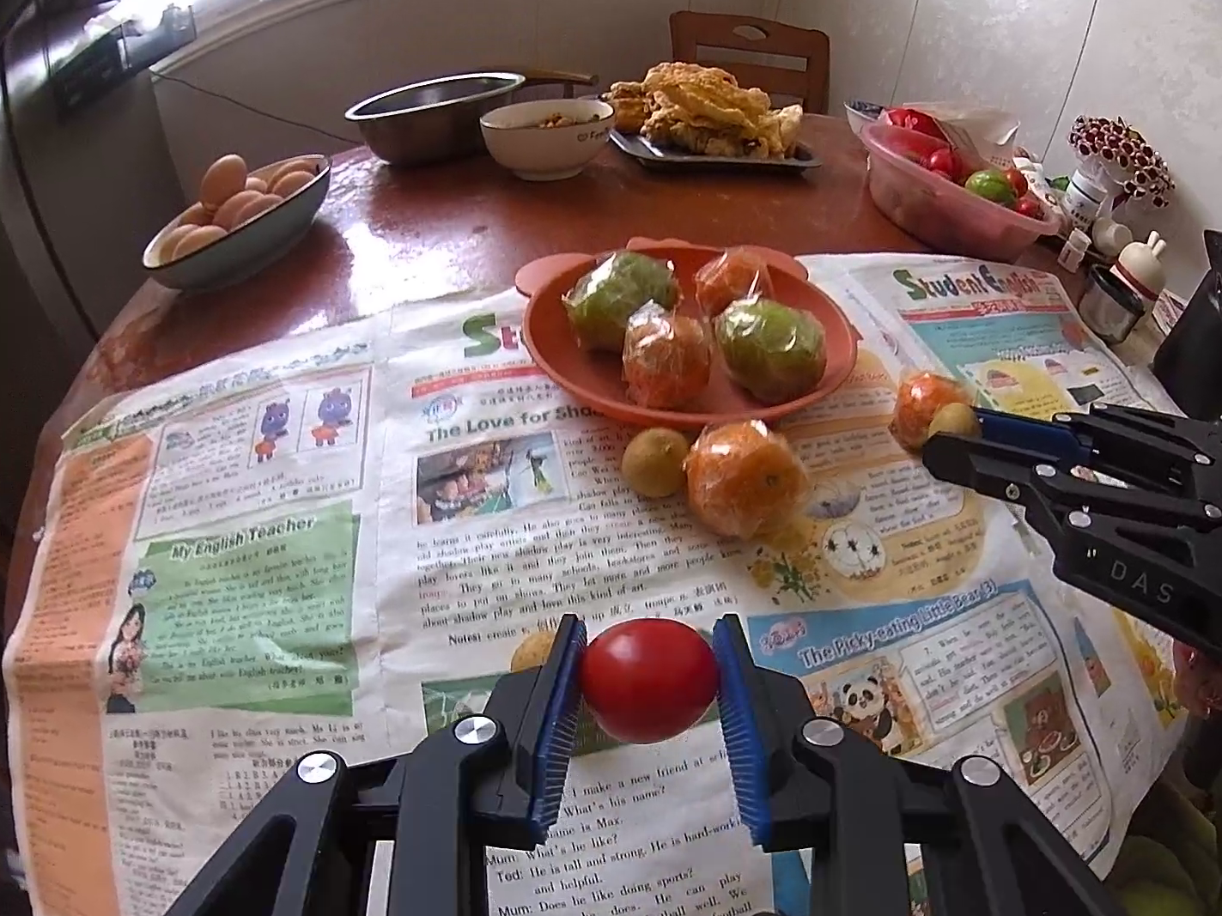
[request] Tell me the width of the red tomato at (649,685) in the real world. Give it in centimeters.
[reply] I'd say 2.9 cm.
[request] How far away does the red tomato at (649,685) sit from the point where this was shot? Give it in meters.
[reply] I'd estimate 0.103 m.
